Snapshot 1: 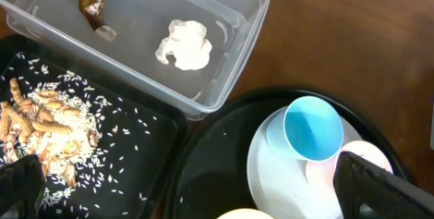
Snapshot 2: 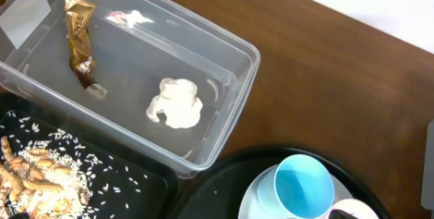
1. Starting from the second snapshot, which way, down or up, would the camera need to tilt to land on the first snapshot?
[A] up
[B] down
B
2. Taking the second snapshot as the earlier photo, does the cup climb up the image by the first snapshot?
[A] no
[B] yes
B
